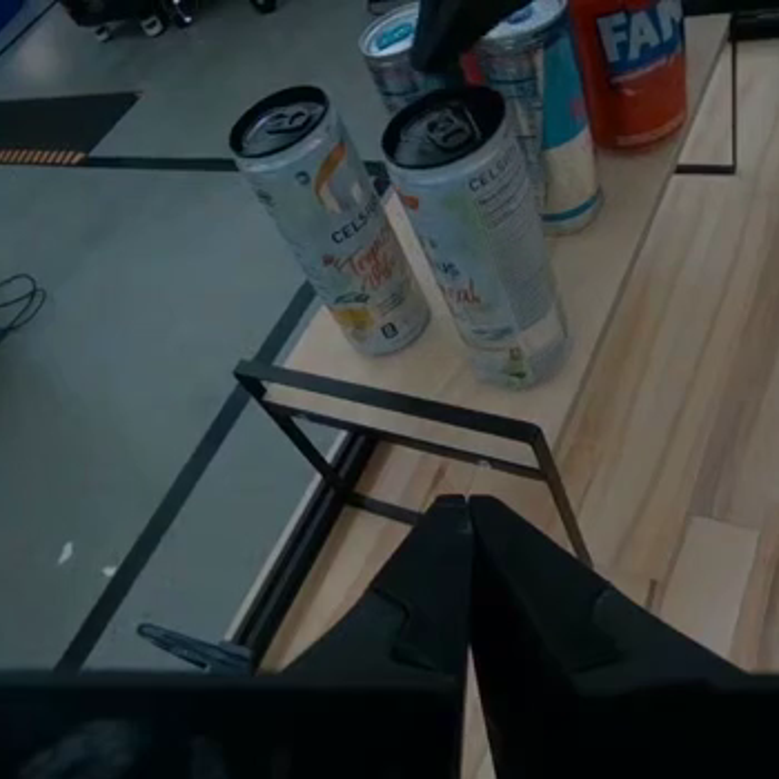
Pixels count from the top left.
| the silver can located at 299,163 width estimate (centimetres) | 5.2 |
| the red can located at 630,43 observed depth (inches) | 16.3 |
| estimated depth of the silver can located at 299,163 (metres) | 0.340 |
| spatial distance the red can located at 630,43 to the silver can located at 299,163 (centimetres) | 21.7 |
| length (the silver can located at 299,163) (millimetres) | 156 |
